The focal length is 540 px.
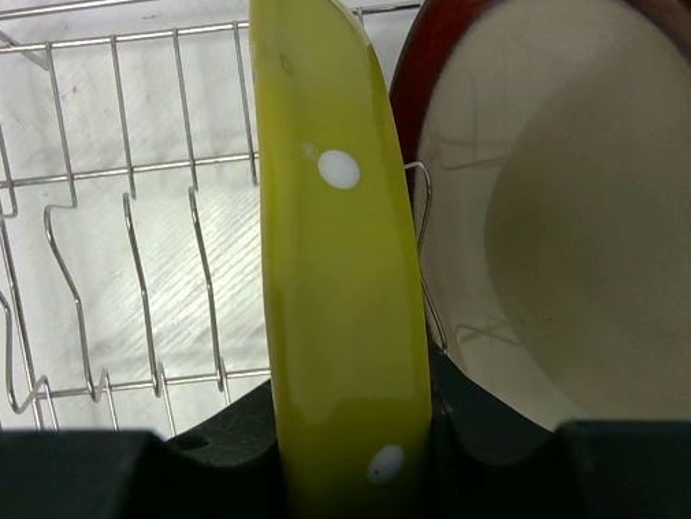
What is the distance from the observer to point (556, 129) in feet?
0.507

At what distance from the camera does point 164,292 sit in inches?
11.77

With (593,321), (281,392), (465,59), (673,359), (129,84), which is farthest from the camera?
(129,84)

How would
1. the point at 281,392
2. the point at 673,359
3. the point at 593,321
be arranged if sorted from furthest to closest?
the point at 593,321 → the point at 673,359 → the point at 281,392

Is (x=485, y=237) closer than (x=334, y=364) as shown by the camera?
No

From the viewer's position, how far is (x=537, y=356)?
0.576ft

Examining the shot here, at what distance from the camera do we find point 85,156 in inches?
11.50

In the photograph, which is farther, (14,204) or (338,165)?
(14,204)

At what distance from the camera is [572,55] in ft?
0.478

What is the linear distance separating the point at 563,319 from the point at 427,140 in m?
0.107

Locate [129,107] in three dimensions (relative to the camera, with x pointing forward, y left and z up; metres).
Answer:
(0.288, 0.113, 0.080)

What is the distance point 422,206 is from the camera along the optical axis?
250 mm

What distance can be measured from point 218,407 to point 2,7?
0.238 metres

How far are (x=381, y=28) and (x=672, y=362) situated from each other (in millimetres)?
217

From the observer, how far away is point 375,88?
9.4 cm

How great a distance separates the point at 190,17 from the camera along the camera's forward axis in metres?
0.281

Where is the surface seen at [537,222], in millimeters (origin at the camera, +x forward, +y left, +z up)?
(169, -61, 12)

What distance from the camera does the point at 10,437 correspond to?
3.4 cm

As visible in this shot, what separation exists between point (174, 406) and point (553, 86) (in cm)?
25.4

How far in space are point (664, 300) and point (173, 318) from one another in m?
0.247

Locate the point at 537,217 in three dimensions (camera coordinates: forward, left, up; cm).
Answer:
(16.9, -6.1, 1.3)

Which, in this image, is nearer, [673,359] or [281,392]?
[281,392]

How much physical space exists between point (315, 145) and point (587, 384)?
11.3 centimetres
